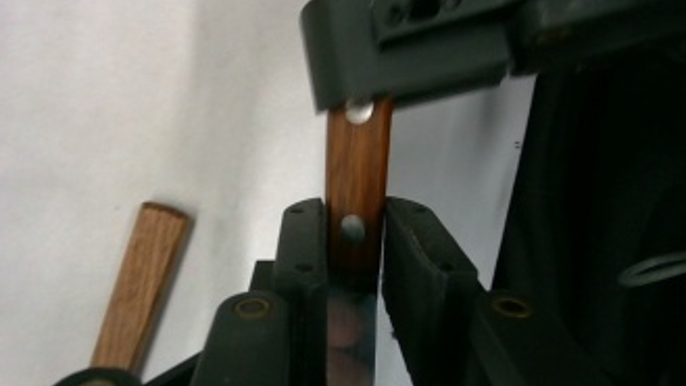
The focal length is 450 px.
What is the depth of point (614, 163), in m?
0.190
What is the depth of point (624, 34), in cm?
8.8
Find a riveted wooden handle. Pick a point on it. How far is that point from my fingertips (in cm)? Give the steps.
Where the fingertips would meet: at (357, 230), depth ≈ 11.2 cm
Riveted wooden handle: at (155, 243), depth ≈ 15.0 cm
Ahead = object depth - fingertip depth = 15.0 - 11.2 = 3.8 cm
Right of the fingertips ≈ -6.3 cm
Down from the fingertips ≈ 0.7 cm
Distance = √(ahead² + right² + down²) = √(3.8² + (-6.3)² + 0.7²) = 7.4 cm
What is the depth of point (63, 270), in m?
0.155
